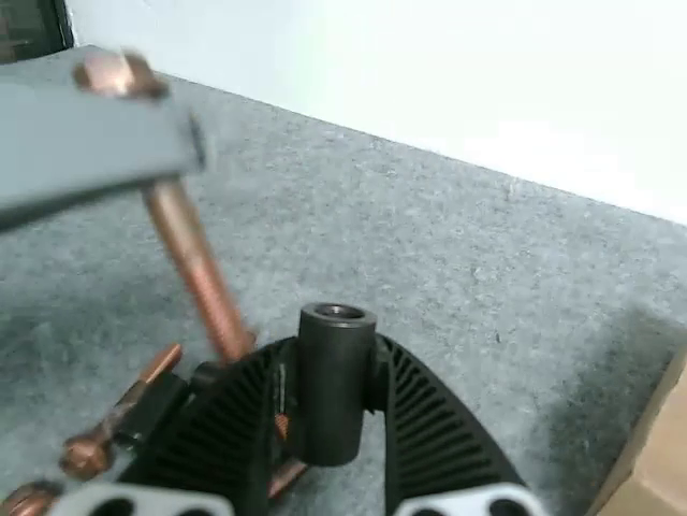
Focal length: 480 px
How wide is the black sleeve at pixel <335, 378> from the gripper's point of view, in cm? Close to 1.8 centimeters.
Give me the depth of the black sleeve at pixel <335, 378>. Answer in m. The black sleeve at pixel <335, 378> sits about 0.117 meters away.
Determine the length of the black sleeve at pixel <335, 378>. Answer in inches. close to 1.6 inches
